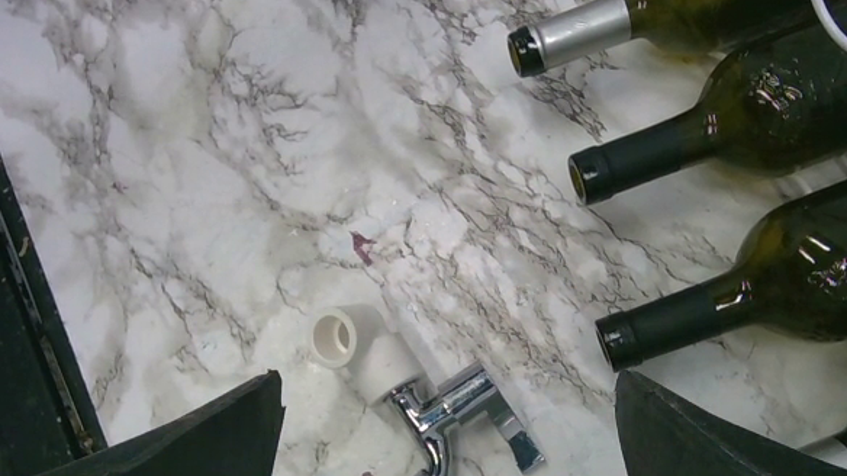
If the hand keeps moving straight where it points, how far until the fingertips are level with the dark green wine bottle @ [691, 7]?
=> 25.2 centimetres
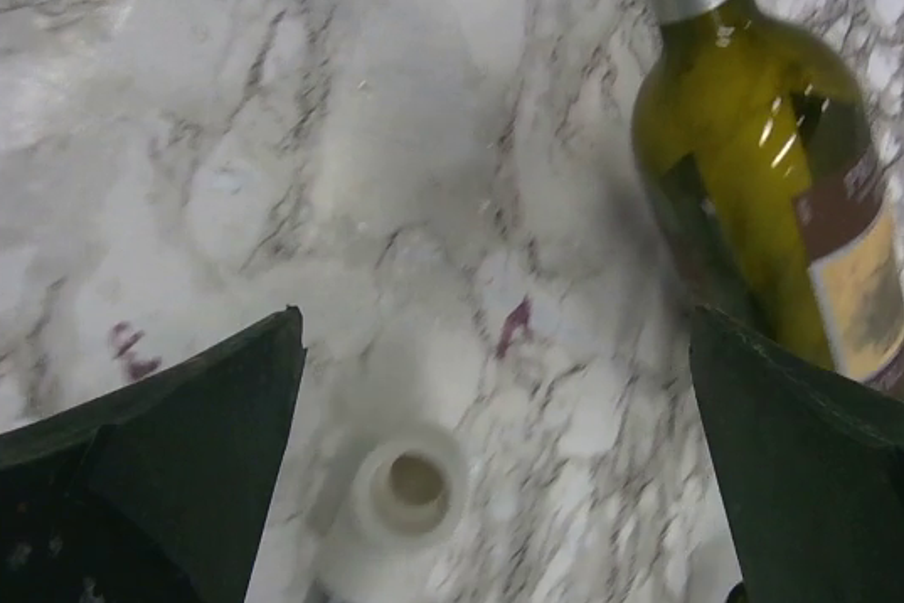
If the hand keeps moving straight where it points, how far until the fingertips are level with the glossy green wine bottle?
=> 5.7 centimetres
